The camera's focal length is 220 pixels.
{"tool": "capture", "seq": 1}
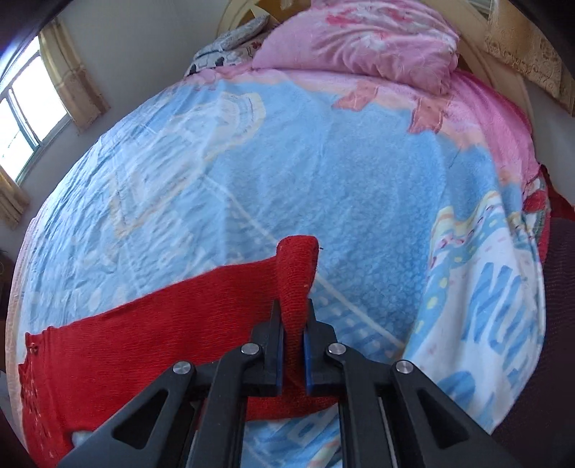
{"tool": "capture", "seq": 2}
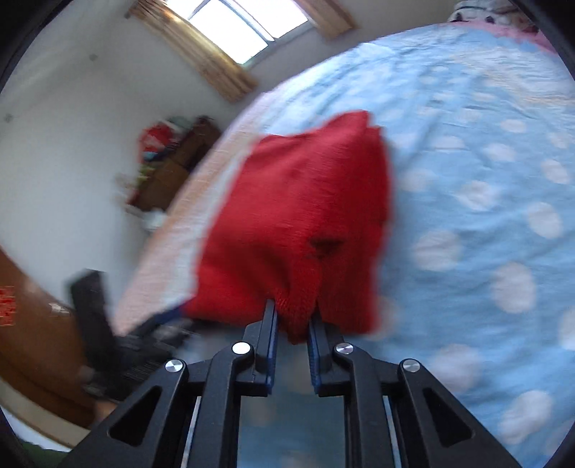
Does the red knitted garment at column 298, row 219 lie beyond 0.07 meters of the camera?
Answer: yes
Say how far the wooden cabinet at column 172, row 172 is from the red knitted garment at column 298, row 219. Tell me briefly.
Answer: Approximately 1.921 meters.
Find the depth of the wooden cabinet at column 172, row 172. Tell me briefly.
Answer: About 1.637 meters.
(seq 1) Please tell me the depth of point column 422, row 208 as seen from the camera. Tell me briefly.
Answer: About 0.157 meters.
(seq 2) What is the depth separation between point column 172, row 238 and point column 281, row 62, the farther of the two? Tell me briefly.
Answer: Around 1.046 meters, I think.
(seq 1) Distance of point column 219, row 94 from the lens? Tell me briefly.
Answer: It's about 0.394 meters away.
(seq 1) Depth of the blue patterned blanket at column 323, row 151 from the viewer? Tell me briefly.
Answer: Depth: 0.210 meters.
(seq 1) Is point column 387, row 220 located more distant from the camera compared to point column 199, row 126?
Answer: no
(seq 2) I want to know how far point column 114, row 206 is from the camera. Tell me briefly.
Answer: Point column 114, row 206 sits about 1.581 meters away.
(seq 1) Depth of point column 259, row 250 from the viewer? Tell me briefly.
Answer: That's 0.165 meters.
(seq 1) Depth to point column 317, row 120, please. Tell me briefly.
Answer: 0.244 meters.
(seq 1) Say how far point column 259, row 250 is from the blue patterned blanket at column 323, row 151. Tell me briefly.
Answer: The distance is about 0.124 meters.
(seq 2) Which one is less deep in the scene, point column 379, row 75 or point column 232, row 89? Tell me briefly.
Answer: That's point column 379, row 75.
